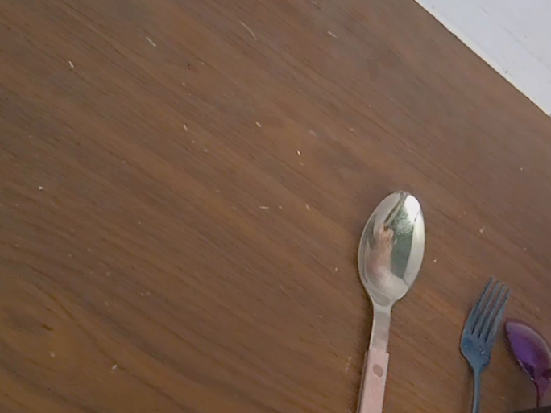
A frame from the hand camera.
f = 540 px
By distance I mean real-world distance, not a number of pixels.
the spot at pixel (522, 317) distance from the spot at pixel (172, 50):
12in
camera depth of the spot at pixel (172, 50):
15in
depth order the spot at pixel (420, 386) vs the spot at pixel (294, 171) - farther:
the spot at pixel (294, 171)
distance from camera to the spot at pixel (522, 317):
15in
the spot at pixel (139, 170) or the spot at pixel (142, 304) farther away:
the spot at pixel (139, 170)
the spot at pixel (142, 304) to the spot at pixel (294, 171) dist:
5in
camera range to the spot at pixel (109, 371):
10in
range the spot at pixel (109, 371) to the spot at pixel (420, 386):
7in
